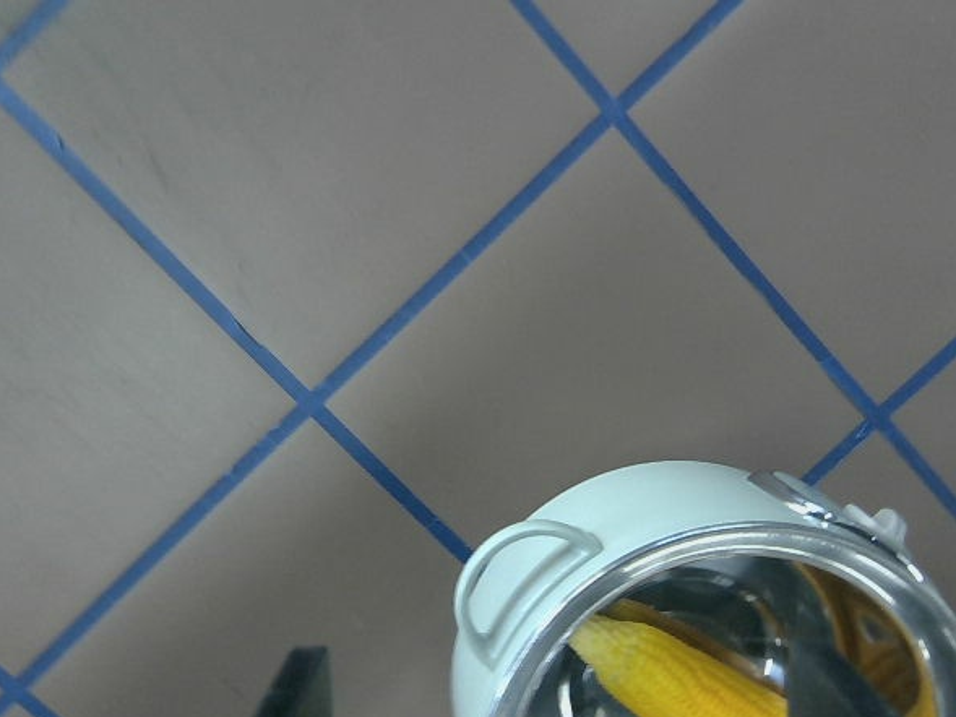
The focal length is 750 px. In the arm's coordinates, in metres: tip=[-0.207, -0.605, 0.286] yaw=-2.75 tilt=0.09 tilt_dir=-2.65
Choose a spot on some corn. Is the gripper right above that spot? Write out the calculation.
Corn: pixel (701, 704)
Where the gripper would land: (471, 445)
Offset right in the picture ≈ 0.104 m
Offset up in the picture ≈ -0.114 m
Picture right, in the arm's axes = (cos(yaw), sin(yaw)) = (cos(-2.75), sin(-2.75)) = (-0.924, -0.382)
Picture up, in the arm's axes = (-sin(yaw), cos(yaw)) = (0.382, -0.924)
Move = offset right × picture right + offset up × picture up = 0.104 × (-0.924, -0.382) + (-0.114) × (0.382, -0.924) = (-0.140, 0.066) m
Target = tip + move = (-0.207, -0.605) + (-0.140, 0.066) = (-0.347, -0.539) m
Distance to move = √((-0.140)² + 0.066²) = 0.155 m
Lined up (within 0.02 m)? 0.155 ≥ 0.02, so no
